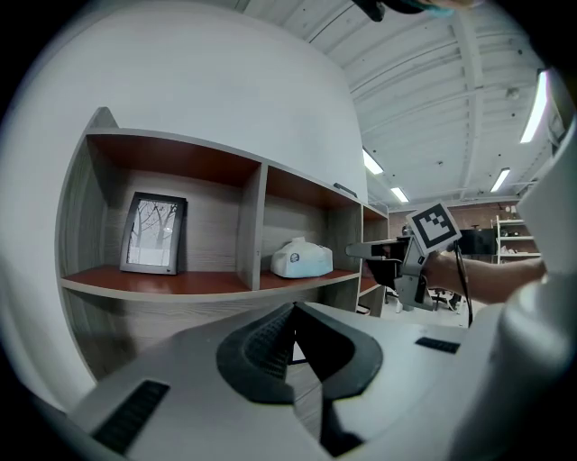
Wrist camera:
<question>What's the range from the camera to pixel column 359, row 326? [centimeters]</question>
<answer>6.5 centimeters or so.</answer>
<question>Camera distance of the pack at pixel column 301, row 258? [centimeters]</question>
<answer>About 27.8 centimeters.</answer>
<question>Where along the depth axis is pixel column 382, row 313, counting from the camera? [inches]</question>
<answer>It's 72.7 inches away.</answer>
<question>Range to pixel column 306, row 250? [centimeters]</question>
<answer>It's roughly 29.0 centimeters from the lens.</answer>
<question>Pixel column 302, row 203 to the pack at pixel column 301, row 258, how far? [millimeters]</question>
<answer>200 millimeters or so.</answer>
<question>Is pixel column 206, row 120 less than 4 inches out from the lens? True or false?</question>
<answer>False.</answer>
